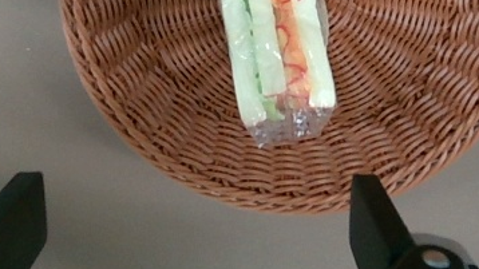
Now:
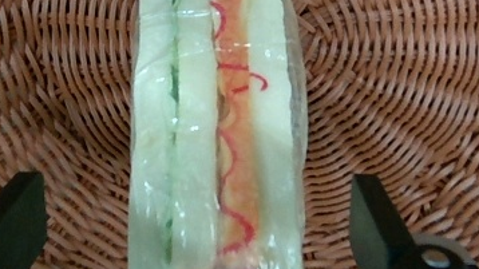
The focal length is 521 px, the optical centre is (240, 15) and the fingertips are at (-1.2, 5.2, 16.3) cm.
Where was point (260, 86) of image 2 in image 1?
out of view
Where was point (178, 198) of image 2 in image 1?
[260, 62]
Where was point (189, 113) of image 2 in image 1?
[258, 17]
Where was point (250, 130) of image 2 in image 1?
[295, 20]
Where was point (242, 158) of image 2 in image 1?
[293, 34]
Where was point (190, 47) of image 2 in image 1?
out of view
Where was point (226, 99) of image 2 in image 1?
[278, 9]
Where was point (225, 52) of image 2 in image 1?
out of view
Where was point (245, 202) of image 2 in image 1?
[298, 57]
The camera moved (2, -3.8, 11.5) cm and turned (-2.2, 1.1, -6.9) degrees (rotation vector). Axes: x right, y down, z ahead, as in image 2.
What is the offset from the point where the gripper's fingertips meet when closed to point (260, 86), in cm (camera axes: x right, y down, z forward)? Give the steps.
In image 1: out of view, so can't triangulate
Estimated depth ~ 15.9 cm
Right of the camera = (x - centre x) * depth / focal length = (260 - 240) * 15.9 / 521 = 0.6 cm
Down from the camera = (y - centre y) * depth / focal length = (86 - 15) * 15.9 / 521 = 2.2 cm
Offset = (right, down, depth) - fingertips = (0.6, 2.2, 15.9) - (-1.2, 5.2, 16.3) = (1.8, -3.0, -0.4) cm
Between the fingers? no
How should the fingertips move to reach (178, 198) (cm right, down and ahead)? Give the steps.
In image 1: (260, 62)
Lens distortion: small
Corrected for the turn = (260, 62) rotated by (2.2, -1.1, 6.9) degrees = (245, 43)
Shift in y = 43 - 198 = -155 px
Pixels from centre = 43 - 15 = 28 px
Depth = (focal length * move down - pixels from centre * move ahead) / shift = (521 * (-3.8) - 28 * 11.5) / (-155) = (-1979.8 - 322) / (-155) = -2301.8 / (-155) = 14.9 cm
Right of the camera = (x - centre x) * depth / focal length = (178 - 240) * 14.9 / 521 = -1.8 cm
Down from the camera = (y - centre y) * depth / focal length = (198 - 15) * 14.9 / 521 = 5.2 cm
Offset = (right, down, depth) - fingertips = (-1.8, 5.2, 14.9) - (-1.2, 5.2, 16.3) = (-0.6, 0.0, -1.4) cm
Between the fingers? yes
